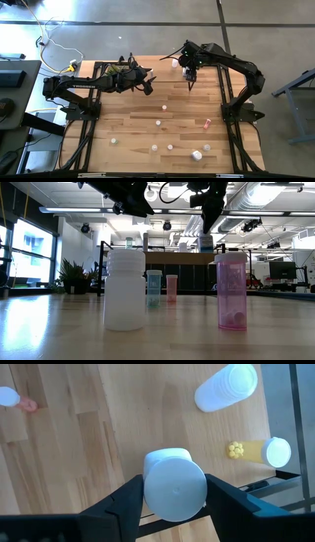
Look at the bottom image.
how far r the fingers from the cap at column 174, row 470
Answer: 0.017 m.
